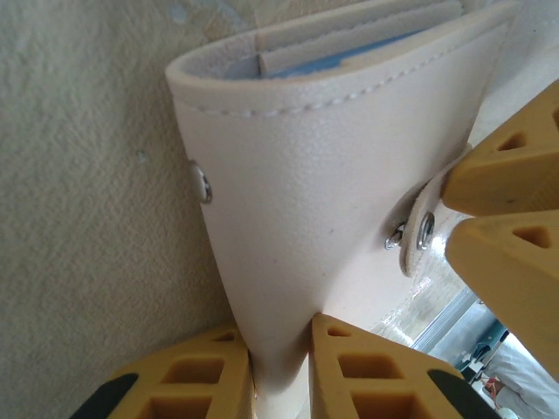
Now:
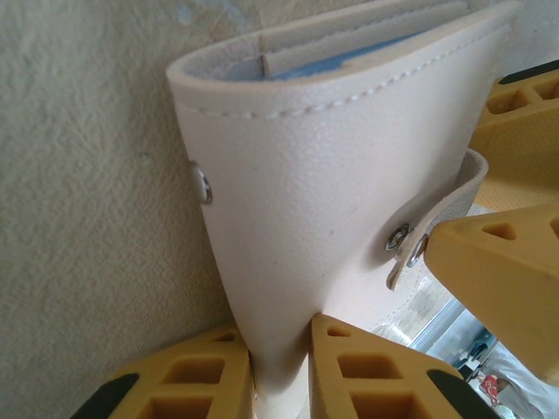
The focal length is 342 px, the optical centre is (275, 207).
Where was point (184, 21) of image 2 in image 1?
[179, 20]
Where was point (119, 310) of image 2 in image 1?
[116, 307]
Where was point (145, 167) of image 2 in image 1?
[141, 164]
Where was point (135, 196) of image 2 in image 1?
[132, 194]
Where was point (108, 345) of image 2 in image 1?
[106, 342]
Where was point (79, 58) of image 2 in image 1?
[75, 56]
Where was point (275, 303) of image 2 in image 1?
[271, 300]
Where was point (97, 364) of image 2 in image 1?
[95, 361]
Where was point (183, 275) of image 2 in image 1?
[181, 273]
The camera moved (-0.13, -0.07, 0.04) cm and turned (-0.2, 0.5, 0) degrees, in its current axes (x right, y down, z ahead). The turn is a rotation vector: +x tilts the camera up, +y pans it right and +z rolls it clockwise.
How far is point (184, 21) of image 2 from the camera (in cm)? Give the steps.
Same point in image 1: (179, 20)
Lens distortion: small
Corrected for the turn = (179, 20) rotated by (0.2, -0.5, 0) degrees = (176, 18)
Disparity in x = 176 - 184 = -8 px, too small to triangulate
Depth ≈ 4.6 cm
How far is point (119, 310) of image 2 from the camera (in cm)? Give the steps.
Same point in image 1: (116, 307)
Lens distortion: small
Corrected for the turn = (116, 307) rotated by (0.2, -0.5, 0) degrees = (113, 306)
Disparity in x = 113 - 119 = -6 px, too small to triangulate
Depth ≈ 6.4 cm
